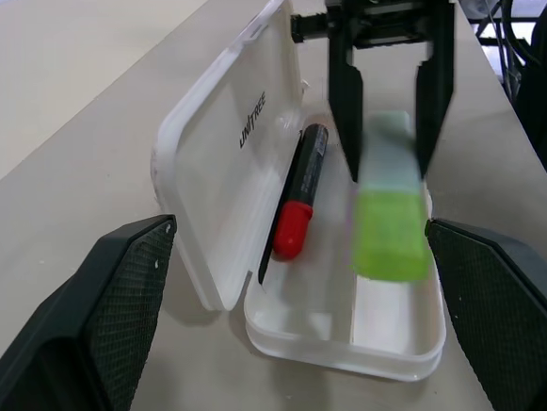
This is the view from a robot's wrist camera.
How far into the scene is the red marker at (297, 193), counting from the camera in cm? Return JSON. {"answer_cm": 20.8}
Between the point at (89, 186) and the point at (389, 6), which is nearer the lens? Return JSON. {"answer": "point at (389, 6)"}
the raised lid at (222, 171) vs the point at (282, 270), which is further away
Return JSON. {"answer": "point at (282, 270)"}
